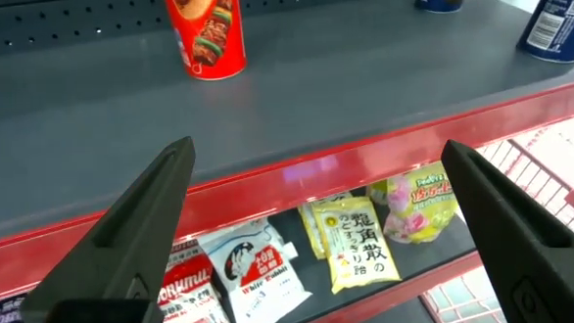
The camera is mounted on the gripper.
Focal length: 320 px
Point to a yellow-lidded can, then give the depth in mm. yellow-lidded can not found
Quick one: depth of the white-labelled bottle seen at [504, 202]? not in the image
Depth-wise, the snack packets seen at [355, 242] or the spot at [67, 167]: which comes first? the spot at [67, 167]
